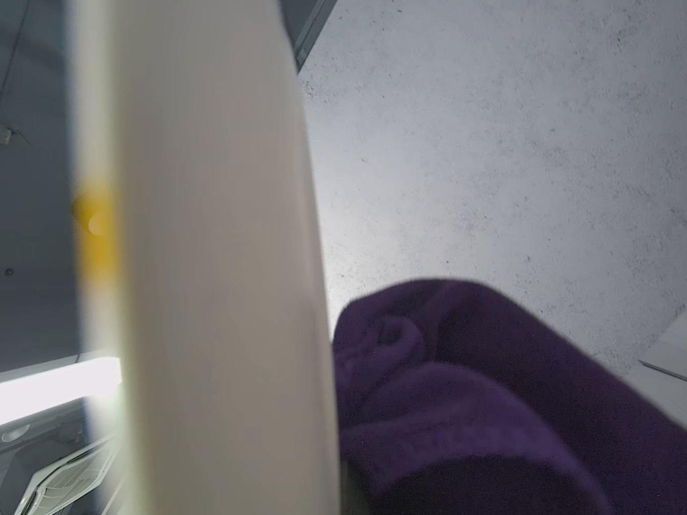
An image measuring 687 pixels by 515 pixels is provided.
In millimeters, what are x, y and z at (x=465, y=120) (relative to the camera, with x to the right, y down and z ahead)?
(183, -194, 564)

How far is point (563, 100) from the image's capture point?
53.4cm

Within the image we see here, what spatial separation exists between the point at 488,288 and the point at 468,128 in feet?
1.635

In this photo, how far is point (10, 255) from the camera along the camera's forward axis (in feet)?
5.369

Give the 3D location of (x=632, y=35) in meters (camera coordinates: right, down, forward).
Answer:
(0.375, -0.271, 0.514)

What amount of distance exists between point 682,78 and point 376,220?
41.7 cm

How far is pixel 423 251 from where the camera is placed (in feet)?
1.914

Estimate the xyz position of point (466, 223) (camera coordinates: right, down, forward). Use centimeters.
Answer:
(18.8, -4.8, 56.7)

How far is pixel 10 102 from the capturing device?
1355 millimetres

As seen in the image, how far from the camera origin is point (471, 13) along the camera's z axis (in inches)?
21.98

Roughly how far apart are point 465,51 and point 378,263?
1.072ft

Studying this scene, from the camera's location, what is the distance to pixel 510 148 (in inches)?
21.69

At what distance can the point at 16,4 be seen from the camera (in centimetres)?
123.5

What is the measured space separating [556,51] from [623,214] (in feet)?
0.759

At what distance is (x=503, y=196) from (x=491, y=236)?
0.192 ft

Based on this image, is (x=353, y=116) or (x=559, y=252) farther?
(x=353, y=116)

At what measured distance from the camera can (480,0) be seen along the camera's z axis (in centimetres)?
55.5

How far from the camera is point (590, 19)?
0.525 meters

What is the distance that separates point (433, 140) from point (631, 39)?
262 millimetres
